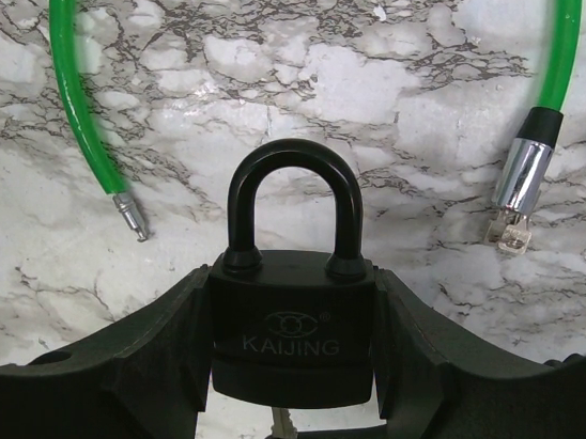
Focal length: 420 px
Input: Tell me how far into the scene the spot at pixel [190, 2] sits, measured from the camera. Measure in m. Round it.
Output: 0.24 m
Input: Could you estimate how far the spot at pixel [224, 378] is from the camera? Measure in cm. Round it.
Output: 14 cm
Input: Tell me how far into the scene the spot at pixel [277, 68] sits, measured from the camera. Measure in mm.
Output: 242 mm
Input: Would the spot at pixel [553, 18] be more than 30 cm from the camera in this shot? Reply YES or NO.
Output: NO
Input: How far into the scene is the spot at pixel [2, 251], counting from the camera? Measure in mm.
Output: 282 mm
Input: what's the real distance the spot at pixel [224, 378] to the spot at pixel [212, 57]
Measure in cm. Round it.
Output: 18 cm
